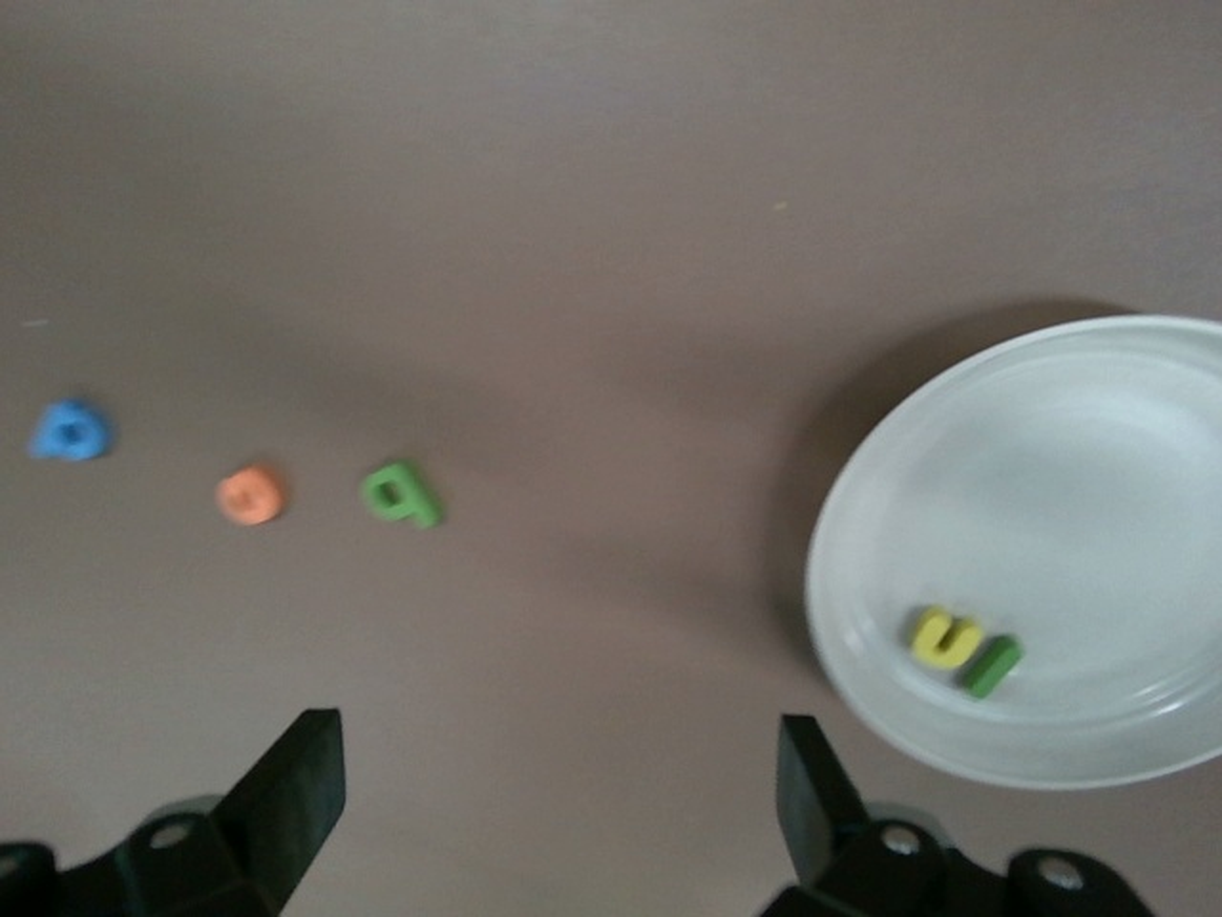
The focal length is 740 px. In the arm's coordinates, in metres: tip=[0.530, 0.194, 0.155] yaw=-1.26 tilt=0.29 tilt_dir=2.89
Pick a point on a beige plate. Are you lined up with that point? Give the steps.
Beige plate: at (1070, 480)
Going straight down, the gripper lands at: (643, 473)
Gap right in the image ≈ 0.165 m
Gap up in the image ≈ 0.007 m
Image right, in the arm's axes = (cos(yaw), sin(yaw)) = (cos(-1.26), sin(-1.26)) = (0.306, -0.952)
Image up, in the arm's axes = (-sin(yaw), cos(yaw)) = (0.952, 0.306)
Move = gap right · image right + gap up · image up = 0.165 · (0.306, -0.952) + 0.007 · (0.952, 0.306) = (0.057, -0.155) m
Target = tip + move = (0.530, 0.194) + (0.057, -0.155) = (0.587, 0.039) m
Distance to move = √(0.057² + (-0.155)²) = 0.165 m
Lined up (within 0.02 m)? 0.165 ≥ 0.02, so no
